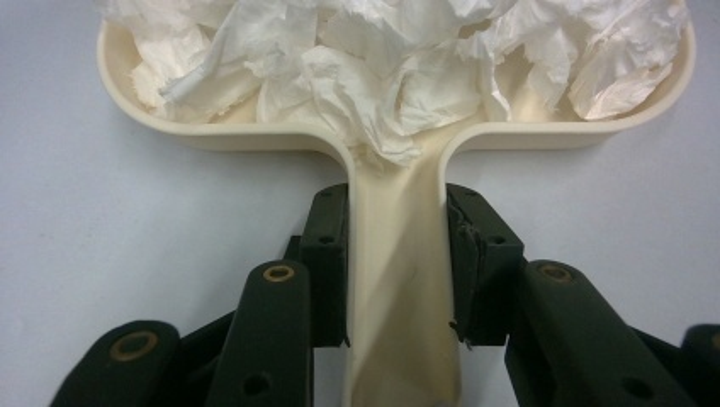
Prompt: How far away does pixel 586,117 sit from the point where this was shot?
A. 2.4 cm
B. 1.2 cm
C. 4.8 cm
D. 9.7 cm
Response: D. 9.7 cm

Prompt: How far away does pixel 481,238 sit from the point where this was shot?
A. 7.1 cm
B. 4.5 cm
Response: A. 7.1 cm

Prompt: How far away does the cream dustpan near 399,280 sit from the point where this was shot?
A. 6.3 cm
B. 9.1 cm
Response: B. 9.1 cm

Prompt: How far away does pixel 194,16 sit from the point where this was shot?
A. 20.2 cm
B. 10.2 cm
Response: B. 10.2 cm

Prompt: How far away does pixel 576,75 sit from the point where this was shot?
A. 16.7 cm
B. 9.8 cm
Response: B. 9.8 cm

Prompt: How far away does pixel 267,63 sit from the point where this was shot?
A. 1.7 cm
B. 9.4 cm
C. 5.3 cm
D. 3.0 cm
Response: B. 9.4 cm

